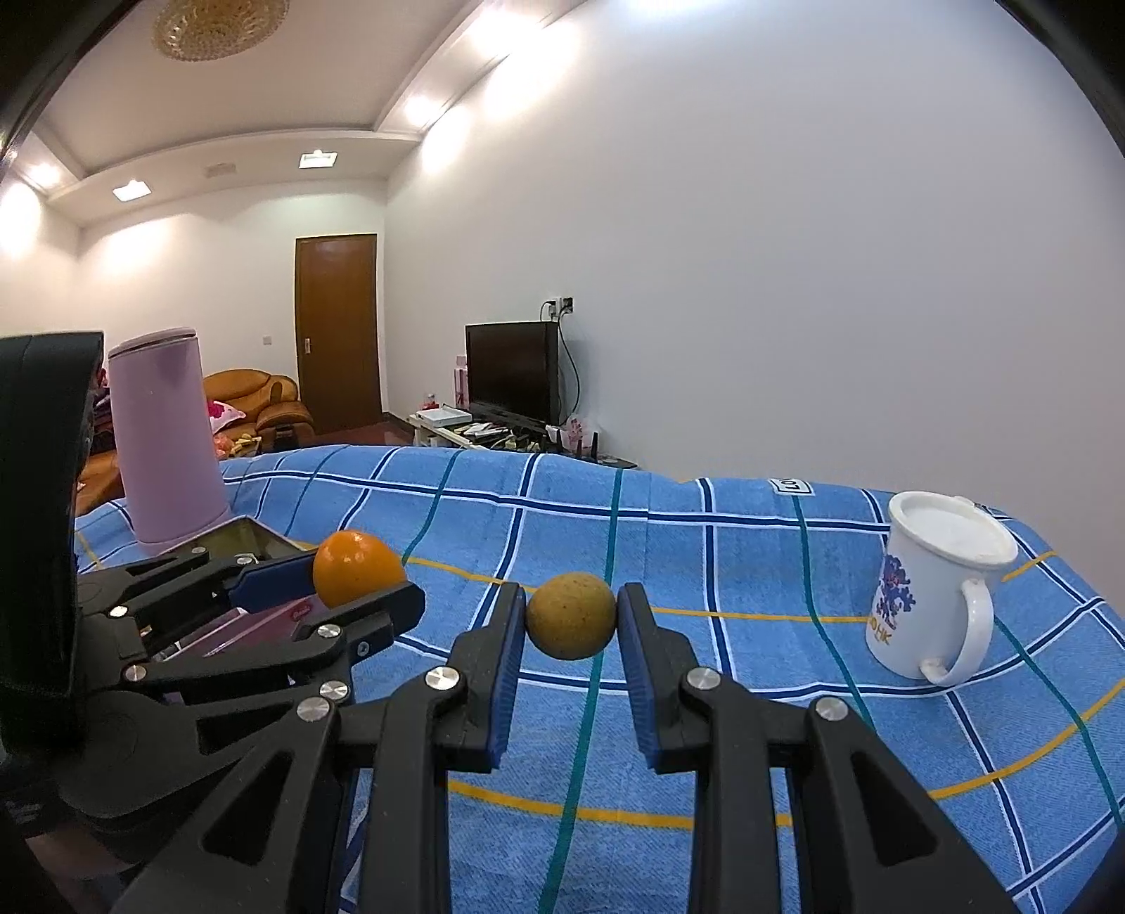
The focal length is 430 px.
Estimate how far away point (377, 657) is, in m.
0.227
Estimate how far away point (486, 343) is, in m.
2.074
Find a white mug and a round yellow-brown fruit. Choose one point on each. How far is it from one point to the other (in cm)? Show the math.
White mug: at (931, 601), depth ≈ 17.2 cm
Round yellow-brown fruit: at (571, 614), depth ≈ 11.1 cm
Offset across the image ≈ 20.6 cm
Depth offset = 17.2 - 11.1 = 6.1 cm
Total distance = √(offset across the image² + depth offset²) = √(20.6² + 6.1²) = 21.5 cm
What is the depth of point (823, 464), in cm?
107.1
